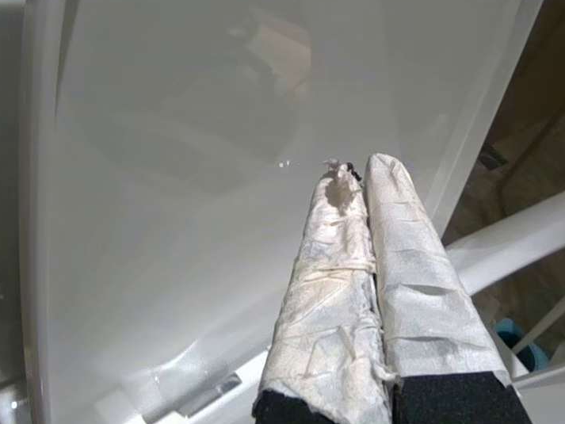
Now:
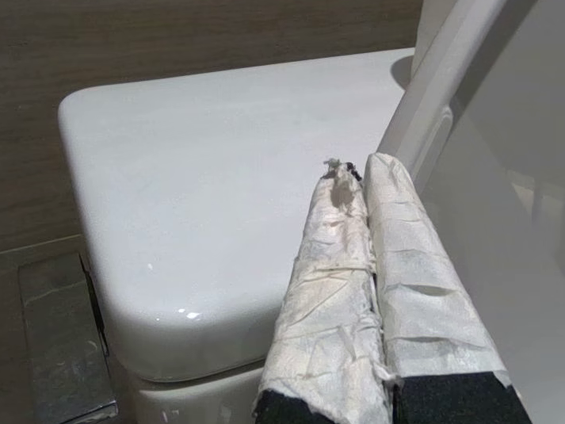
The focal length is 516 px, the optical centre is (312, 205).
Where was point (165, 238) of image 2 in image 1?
out of view
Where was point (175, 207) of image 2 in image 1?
out of view
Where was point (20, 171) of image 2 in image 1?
out of view
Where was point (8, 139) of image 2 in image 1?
out of view
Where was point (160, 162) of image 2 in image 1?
out of view
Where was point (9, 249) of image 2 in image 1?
out of view
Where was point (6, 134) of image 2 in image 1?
out of view
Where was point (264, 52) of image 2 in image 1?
out of view
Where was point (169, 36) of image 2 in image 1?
out of view
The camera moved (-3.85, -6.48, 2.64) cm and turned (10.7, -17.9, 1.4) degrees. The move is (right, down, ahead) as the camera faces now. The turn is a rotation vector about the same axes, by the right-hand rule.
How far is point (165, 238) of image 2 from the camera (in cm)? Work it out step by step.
In image 1: out of view, so can't triangulate
Depth ≈ 15.6 cm
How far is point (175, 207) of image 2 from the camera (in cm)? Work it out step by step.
In image 1: out of view, so can't triangulate
Depth ≈ 16.7 cm
